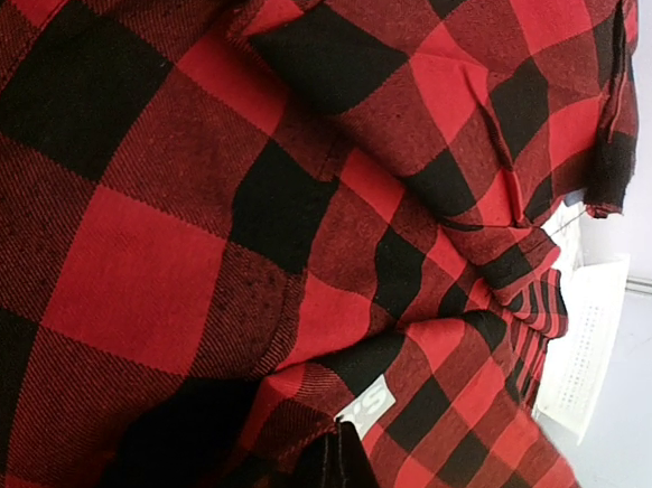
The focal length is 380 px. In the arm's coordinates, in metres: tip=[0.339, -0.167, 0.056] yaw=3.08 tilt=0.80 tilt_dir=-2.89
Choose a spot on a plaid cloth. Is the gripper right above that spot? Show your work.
Plaid cloth: at (240, 172)
Where the gripper would land: (287, 406)
Offset right in the image ~ 0.005 m, after correcting for the viewing angle (in raw pixels, the point is left of the landing spot)
Offset up in the image ~ 0.068 m
Image right, in the arm's axes = (cos(yaw), sin(yaw)) = (cos(3.08), sin(3.08)) = (-0.998, 0.062)
Image up, in the arm's axes = (-sin(yaw), cos(yaw)) = (-0.062, -0.998)
Move = offset right * image right + offset up * image up = 0.005 * (-0.998, 0.062) + 0.068 * (-0.062, -0.998) = (-0.009, -0.068) m
Goal = tip + move = (0.339, -0.167) + (-0.009, -0.068) = (0.330, -0.235) m
Length of the move = sqrt((-0.009)**2 + (-0.068)**2) = 0.069 m
Lined up (within 0.02 m)? 0.069 >= 0.02, so no
